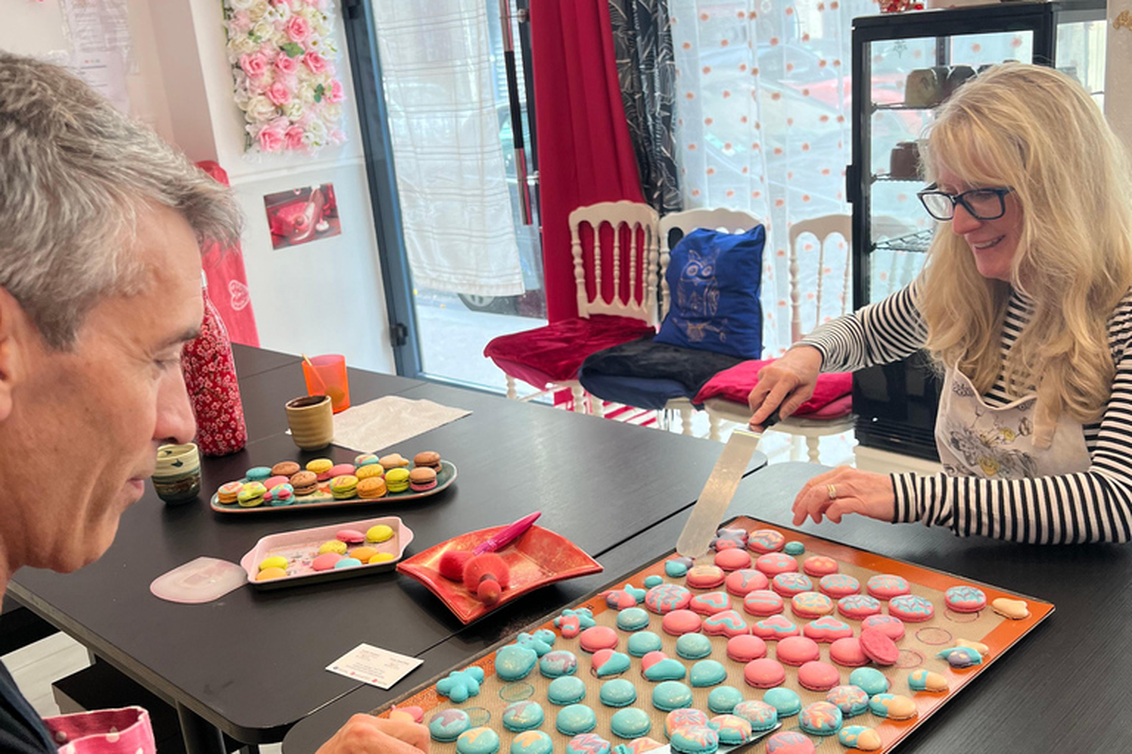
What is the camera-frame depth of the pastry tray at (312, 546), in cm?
154.9
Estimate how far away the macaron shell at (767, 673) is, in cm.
113.4
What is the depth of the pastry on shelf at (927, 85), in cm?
279.9
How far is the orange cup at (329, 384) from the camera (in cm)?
223.6
